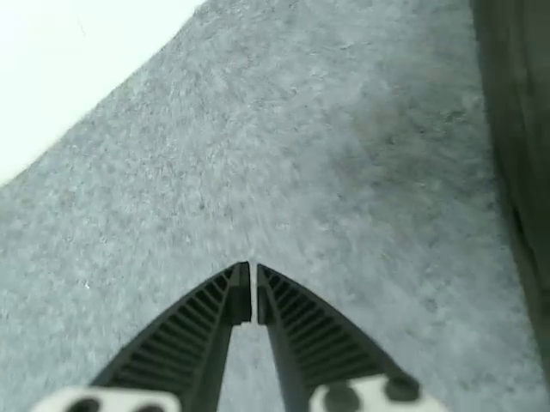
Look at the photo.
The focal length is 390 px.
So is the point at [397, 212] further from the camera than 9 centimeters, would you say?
yes

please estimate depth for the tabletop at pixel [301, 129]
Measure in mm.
229 millimeters

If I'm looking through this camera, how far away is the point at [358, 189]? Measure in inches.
8.3 inches

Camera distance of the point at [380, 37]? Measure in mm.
215 millimeters

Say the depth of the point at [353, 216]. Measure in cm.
21.0 centimeters

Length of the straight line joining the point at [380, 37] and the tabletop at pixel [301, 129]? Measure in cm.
6.5 centimeters

